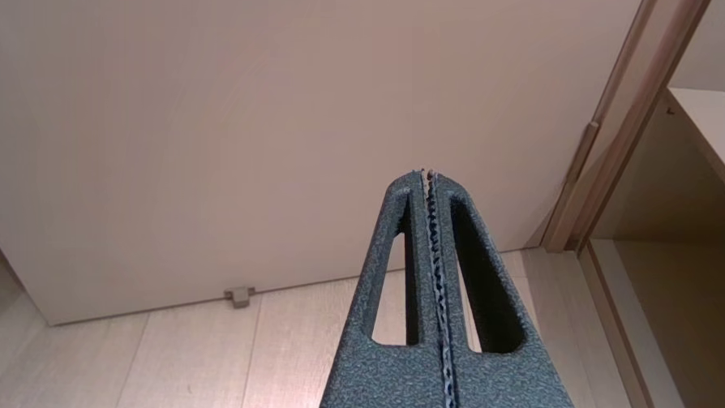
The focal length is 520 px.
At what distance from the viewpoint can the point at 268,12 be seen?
580 mm

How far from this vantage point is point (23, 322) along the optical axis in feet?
2.850

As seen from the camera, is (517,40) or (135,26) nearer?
(135,26)

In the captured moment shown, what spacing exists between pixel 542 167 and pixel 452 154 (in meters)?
0.187

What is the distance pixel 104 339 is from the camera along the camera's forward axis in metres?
0.845

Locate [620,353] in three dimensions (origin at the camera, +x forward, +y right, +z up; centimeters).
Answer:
(88.3, 45.1, -26.0)

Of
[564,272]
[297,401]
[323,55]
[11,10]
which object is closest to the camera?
[11,10]

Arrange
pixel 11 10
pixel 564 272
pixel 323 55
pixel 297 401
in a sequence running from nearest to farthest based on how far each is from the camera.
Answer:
pixel 11 10 < pixel 323 55 < pixel 297 401 < pixel 564 272

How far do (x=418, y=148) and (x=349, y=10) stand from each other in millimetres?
258

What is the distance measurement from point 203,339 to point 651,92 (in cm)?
80.2

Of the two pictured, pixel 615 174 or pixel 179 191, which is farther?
pixel 615 174

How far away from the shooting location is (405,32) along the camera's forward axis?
0.647 meters

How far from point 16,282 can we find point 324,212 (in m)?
0.577

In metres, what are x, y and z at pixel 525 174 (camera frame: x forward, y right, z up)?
(0.900, 0.284, 0.051)

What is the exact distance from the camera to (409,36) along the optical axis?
25.70 inches

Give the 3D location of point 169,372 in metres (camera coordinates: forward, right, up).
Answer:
(0.805, -0.300, -0.262)

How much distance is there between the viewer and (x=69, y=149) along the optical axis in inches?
25.03

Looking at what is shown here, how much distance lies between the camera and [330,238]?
2.893 ft

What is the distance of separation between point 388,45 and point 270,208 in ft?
0.997

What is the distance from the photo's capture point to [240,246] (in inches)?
33.01

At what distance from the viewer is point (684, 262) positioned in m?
0.951

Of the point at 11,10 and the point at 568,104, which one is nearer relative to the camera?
the point at 11,10

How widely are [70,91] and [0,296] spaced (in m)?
0.528
